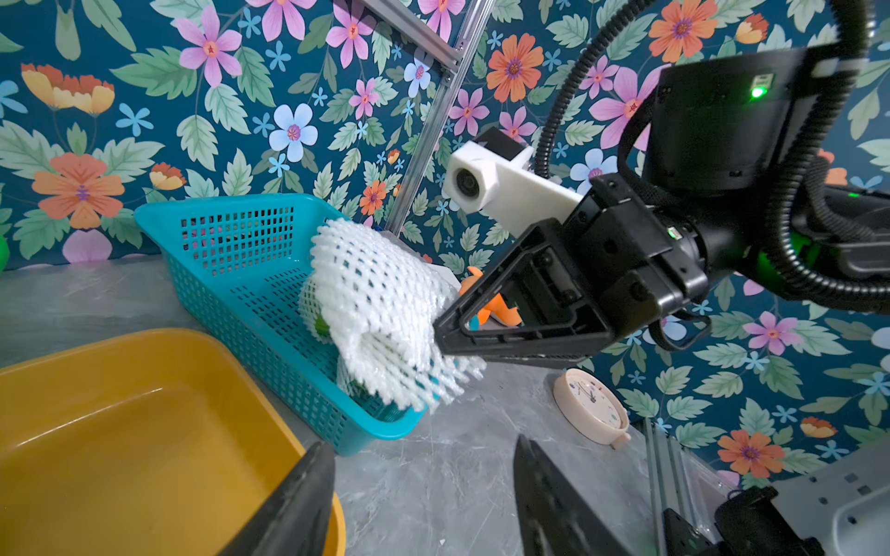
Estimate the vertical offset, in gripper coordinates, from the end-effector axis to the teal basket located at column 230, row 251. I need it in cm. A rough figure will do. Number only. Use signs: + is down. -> 7
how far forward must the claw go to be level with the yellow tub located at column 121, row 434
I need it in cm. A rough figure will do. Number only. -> 11
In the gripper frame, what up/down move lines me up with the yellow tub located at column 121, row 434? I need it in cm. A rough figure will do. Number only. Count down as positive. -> 13
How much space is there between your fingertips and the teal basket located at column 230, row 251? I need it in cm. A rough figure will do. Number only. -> 43
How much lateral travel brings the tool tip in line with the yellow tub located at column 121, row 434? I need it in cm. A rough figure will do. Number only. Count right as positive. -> -25
